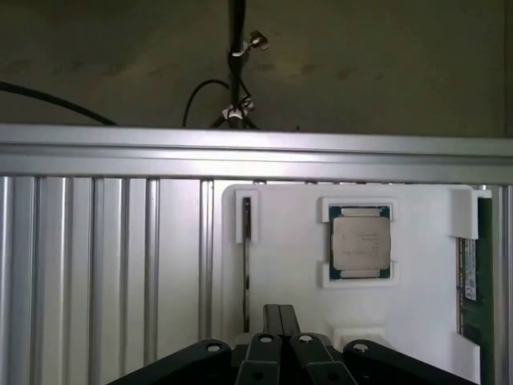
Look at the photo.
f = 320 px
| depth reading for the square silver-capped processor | 9 in |
